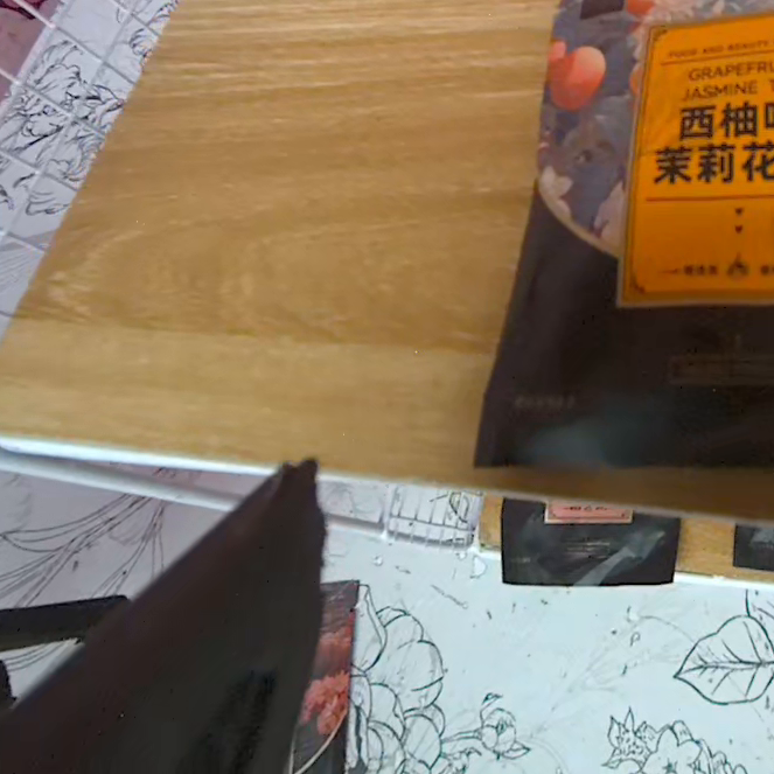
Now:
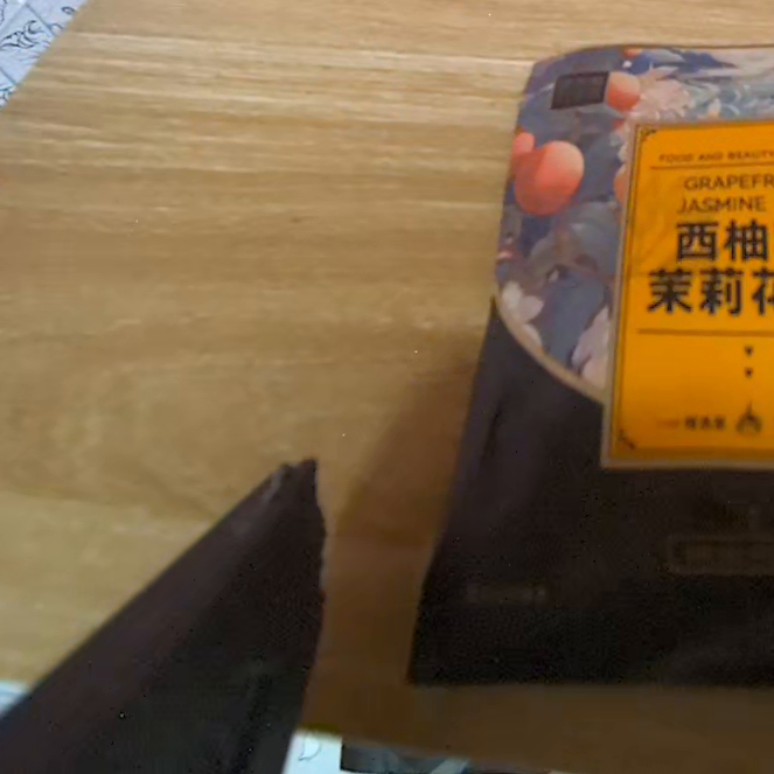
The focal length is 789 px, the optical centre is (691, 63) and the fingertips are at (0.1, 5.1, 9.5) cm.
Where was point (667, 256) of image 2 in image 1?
[671, 137]
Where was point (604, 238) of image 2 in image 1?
[620, 126]
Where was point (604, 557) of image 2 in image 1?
[618, 374]
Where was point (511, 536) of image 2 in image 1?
[548, 359]
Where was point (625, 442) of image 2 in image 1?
[635, 287]
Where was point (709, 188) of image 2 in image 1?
[709, 77]
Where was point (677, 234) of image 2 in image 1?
[681, 118]
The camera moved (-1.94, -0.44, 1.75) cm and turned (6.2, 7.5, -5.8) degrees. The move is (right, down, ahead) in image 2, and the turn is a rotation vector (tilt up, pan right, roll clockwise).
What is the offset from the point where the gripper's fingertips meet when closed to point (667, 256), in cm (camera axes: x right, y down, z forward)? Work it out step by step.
Same point in image 1: (671, 137)
Lens distortion: small
Without the rotation = (671, 137) rotated by (-6.2, -7.5, 5.8) degrees = (554, 218)
Parallax in x = 554 - 667 = -113 px
Pixels from centre = 554 - 691 = -137 px
Depth = (focal length * move right - pixels from centre * move ahead) / parallax = (789 * (-1.94) - (-137) * 1.75) / (-113) = (-1530.66 - (-239.75)) / (-113) = -1290.91 / (-113) = 11.4 cm
Right of the camera ≈ -0.4 cm
Down from the camera ≈ 2.6 cm
Offset = (right, down, depth) - fingertips = (-0.4, 2.6, 11.4) - (0.1, 5.1, 9.5) = (-0.5, -2.5, 1.9) cm
Between the fingers? no
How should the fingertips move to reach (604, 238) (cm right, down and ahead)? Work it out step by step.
Same point in image 1: (620, 126)
Lens distortion: small
Without the rotation = (620, 126) rotated by (-6.2, -7.5, 5.8) degrees = (502, 202)
Parallax in x = 502 - 604 = -102 px
Pixels from centre = 502 - 691 = -189 px
Depth = (focal length * move right - pixels from centre * move ahead) / parallax = (789 * (-1.94) - (-189) * 1.75) / (-102) = (-1530.66 - (-330.75)) / (-102) = -1199.91 / (-102) = 11.8 cm
Right of the camera ≈ -1.3 cm
Down from the camera ≈ 2.4 cm
Offset = (right, down, depth) - fingertips = (-1.3, 2.4, 11.8) - (0.1, 5.1, 9.5) = (-1.4, -2.7, 2.3) cm
Between the fingers? no
